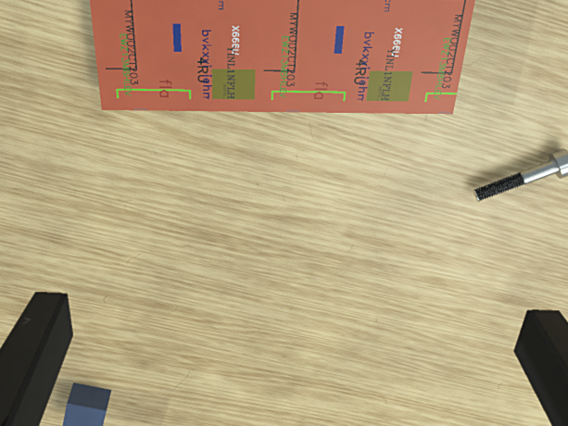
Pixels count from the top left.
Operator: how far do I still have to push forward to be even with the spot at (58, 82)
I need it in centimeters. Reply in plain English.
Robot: For the fingertips to be even with the spot at (58, 82), the arm must advance 30.2 cm.
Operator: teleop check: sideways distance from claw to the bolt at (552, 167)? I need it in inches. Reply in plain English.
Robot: Compared with the fingertips, the bolt at (552, 167) sits off to the side by 7.7 in right.
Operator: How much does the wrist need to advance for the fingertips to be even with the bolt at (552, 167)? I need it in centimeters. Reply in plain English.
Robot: Ignoring sideways offset, the bolt at (552, 167) is ahead of the fingertips along the gripper's axis by 29.6 cm.
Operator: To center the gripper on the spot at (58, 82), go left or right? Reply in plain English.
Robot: The spot at (58, 82) lies to the gripper's left.
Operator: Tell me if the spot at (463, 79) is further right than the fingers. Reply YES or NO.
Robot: YES
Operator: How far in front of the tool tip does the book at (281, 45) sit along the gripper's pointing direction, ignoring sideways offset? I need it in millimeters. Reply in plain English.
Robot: The approach depth from the fingertips to the book at (281, 45) is about 285 mm.
